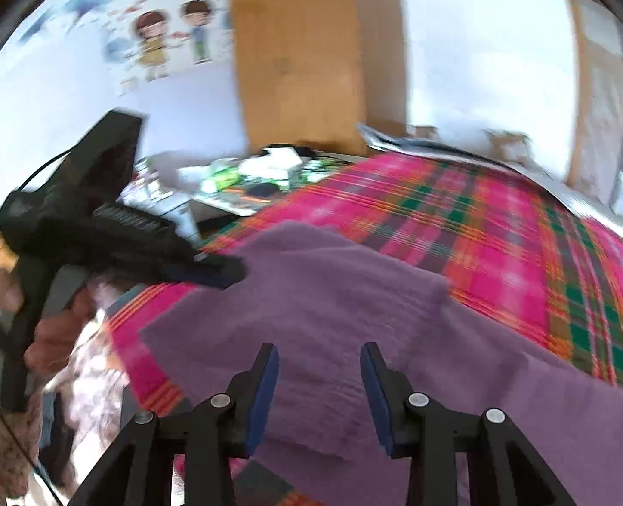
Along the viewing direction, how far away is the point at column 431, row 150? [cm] roughly 61.1 centimetres
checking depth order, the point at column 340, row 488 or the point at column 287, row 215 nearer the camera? the point at column 340, row 488
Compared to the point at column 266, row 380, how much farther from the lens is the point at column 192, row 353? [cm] roughly 9.2 centimetres
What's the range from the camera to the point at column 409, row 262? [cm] roughly 27.2 centimetres
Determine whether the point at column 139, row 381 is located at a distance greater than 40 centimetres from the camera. no
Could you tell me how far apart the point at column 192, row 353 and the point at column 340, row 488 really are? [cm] roughly 14.5 centimetres
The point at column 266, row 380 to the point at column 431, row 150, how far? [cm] roughly 69.7 centimetres
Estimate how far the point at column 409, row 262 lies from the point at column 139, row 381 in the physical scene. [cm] roughly 29.4 centimetres
